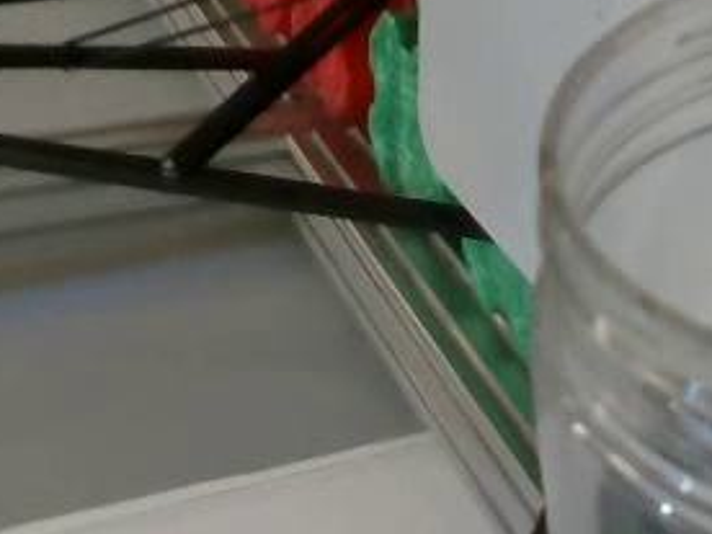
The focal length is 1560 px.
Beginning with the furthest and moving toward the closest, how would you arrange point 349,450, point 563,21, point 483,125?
1. point 349,450
2. point 483,125
3. point 563,21

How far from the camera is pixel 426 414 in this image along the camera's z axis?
860 millimetres

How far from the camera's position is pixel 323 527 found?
0.81m

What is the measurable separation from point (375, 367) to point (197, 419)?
112 mm

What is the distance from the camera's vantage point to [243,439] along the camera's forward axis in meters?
0.88

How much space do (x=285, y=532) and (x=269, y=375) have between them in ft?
0.46

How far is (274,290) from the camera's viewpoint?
1003 millimetres

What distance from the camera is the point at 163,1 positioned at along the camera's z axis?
1330 millimetres

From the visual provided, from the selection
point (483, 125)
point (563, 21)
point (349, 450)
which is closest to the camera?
point (563, 21)

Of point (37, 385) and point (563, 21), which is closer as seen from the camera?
point (563, 21)

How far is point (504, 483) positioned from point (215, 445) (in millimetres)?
183

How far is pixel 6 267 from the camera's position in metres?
1.00

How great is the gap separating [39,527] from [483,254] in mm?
268

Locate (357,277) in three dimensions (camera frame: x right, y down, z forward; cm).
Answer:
(0.1, 0.6, 94.4)

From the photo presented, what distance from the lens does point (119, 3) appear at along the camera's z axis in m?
1.34

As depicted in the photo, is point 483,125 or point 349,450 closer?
point 483,125

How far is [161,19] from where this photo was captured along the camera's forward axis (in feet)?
4.22

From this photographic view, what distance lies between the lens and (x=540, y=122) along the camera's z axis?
62.9 cm

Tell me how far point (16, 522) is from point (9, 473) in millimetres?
41

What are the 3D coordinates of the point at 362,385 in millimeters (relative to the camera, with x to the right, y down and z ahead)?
(4, 70, 922)

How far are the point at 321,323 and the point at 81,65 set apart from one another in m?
0.21

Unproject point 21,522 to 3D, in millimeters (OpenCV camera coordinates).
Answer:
(-170, 131, 823)
